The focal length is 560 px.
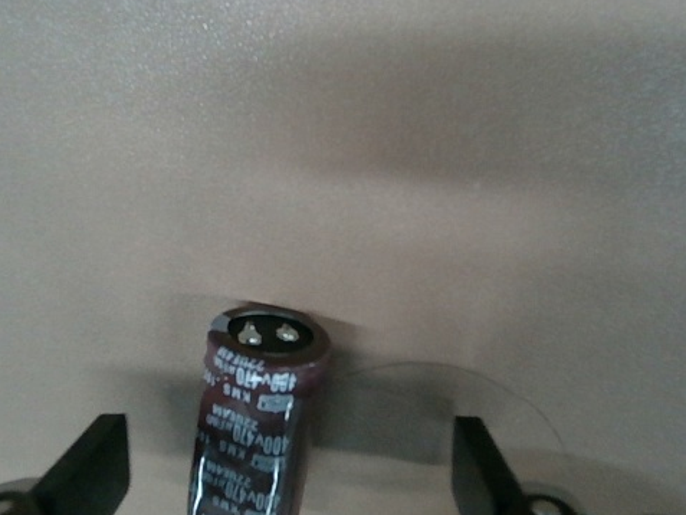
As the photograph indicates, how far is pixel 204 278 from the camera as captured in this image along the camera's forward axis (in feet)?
0.483

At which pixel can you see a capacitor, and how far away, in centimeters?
(252, 440), 13.0 centimeters

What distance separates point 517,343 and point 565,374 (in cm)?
1.5

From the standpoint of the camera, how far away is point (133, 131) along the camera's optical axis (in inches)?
5.38

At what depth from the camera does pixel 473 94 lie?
0.416ft

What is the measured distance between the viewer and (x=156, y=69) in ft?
0.431

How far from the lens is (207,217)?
142mm

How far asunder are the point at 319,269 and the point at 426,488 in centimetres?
7.1

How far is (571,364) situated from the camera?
5.70 inches

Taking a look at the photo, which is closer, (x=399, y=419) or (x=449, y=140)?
(x=449, y=140)

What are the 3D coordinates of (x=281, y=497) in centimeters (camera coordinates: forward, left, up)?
(13.5, 1.5, -5.7)

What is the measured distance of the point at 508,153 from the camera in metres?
0.130

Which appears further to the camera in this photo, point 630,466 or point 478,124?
point 630,466

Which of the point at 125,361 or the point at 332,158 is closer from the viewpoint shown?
the point at 332,158

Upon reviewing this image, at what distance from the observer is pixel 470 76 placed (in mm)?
126

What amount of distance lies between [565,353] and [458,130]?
63 mm

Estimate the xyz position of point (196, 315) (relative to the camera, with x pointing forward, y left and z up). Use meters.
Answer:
(0.151, 0.040, -0.016)
